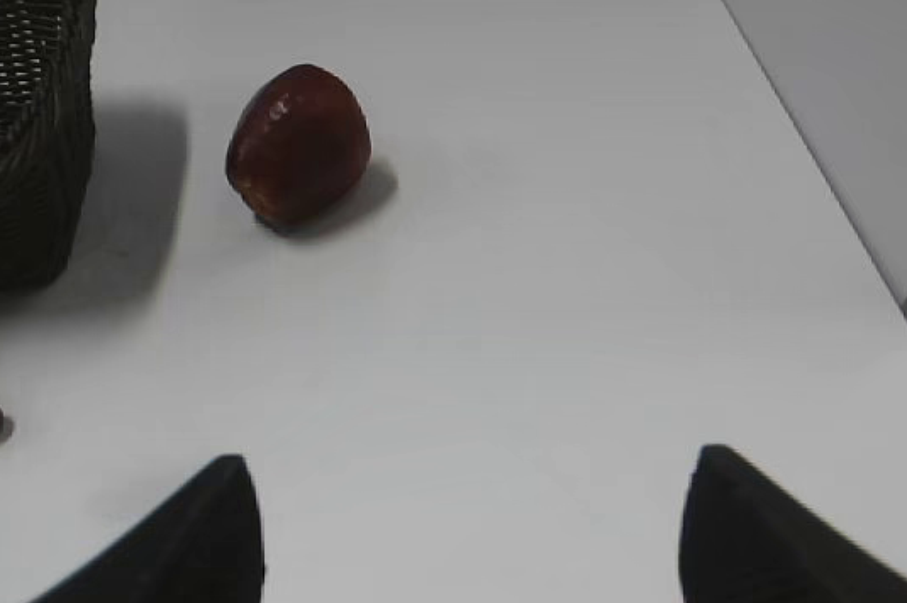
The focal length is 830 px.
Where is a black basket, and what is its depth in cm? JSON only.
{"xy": [16, 29], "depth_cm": 50.0}
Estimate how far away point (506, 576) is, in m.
0.354
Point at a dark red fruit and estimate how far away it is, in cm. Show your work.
Pixel: (299, 153)
Edges: (241, 194), (354, 97)
Apparent size = √((354 - 241)² + (194 - 97)²) = 149 px
Physical size ≈ 8.3 cm
Distance = focal length · physical size / apparent size = 830 · 8.3 / 149 = 46.2 cm
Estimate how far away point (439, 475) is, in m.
0.385
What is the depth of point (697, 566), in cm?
11.6
